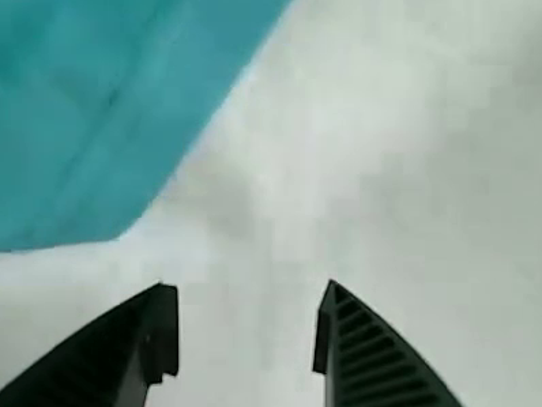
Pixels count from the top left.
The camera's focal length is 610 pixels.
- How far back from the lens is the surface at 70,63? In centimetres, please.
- I'd say 12.2 cm.
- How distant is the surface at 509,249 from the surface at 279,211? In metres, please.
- Somewhere around 0.055 m.
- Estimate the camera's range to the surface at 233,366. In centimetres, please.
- It's about 15.7 cm away.
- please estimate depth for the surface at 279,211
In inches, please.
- 5.7 in.
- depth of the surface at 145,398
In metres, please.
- Looks like 0.116 m.
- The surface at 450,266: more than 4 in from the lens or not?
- Yes
